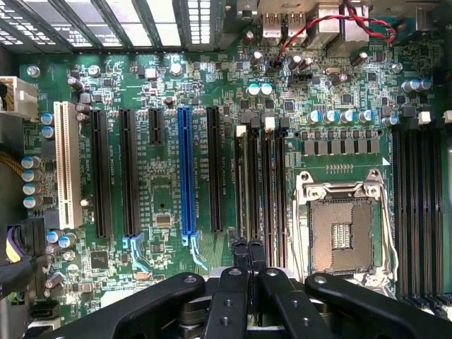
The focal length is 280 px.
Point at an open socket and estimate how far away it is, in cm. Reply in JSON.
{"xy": [340, 226], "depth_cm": 21.3}
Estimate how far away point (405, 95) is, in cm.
21.7
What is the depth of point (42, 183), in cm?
19.7
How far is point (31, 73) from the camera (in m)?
0.194
